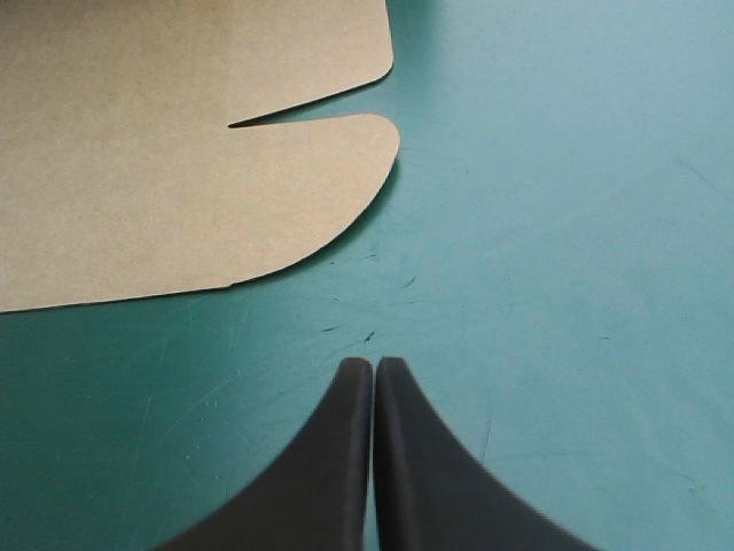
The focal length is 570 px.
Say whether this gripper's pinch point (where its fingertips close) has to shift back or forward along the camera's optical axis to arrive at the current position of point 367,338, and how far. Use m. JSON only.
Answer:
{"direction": "forward", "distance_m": 0.121}

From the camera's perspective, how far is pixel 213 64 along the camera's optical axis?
1.091ft

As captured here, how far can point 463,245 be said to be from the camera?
263mm

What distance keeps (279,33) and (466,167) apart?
0.149 m

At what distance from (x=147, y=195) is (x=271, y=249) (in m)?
0.072

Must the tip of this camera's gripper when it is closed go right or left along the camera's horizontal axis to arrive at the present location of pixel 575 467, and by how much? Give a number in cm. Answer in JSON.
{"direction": "right", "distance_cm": 7.6}

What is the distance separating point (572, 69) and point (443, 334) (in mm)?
184

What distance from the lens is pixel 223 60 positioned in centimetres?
33.5

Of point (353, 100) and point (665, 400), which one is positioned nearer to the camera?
point (665, 400)

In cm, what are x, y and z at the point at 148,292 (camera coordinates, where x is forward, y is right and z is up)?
(25.8, -9.9, -2.0)

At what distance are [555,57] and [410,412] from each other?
293 mm

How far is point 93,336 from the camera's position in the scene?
0.828 ft

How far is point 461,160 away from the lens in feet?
0.969

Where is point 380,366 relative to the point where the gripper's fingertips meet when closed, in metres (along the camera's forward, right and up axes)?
(-0.009, 0.001, 0.009)

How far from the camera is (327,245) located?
0.270 m

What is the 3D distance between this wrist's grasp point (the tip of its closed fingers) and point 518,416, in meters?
0.119

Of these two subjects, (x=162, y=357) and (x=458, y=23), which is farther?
(x=458, y=23)

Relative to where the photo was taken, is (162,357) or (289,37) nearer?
(162,357)

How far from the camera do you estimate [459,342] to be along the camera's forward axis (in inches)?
9.37

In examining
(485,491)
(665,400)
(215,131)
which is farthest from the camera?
(215,131)

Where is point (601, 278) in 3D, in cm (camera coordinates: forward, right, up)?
(25.1, 10.4, -1.3)

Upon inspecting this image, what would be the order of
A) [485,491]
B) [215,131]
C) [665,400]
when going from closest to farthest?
[485,491]
[665,400]
[215,131]

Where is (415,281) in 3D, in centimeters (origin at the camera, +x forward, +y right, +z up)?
(25.5, 2.2, -1.5)

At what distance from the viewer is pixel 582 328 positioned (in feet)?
0.782

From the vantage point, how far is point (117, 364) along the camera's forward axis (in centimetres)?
24.5

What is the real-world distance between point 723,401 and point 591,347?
1.99 inches

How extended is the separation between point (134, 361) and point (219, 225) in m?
0.072
